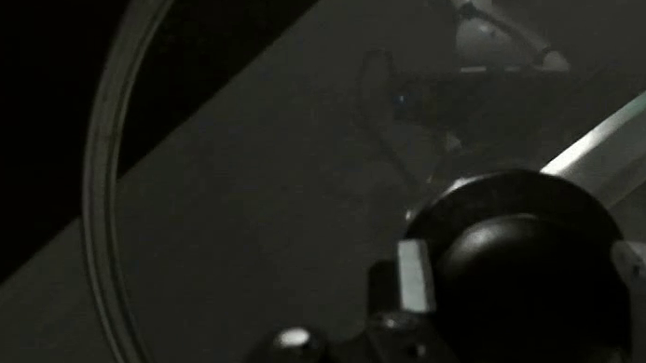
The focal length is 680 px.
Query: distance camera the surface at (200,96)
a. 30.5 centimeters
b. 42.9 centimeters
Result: a
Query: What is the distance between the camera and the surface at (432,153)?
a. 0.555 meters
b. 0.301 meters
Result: b
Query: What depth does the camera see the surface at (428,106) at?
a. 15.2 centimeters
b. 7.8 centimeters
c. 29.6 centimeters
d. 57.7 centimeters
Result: c
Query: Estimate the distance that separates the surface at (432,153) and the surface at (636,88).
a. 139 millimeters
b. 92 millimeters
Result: b
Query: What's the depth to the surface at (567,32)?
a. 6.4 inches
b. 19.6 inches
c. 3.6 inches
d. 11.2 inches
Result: d
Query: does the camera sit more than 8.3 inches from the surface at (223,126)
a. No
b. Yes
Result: b
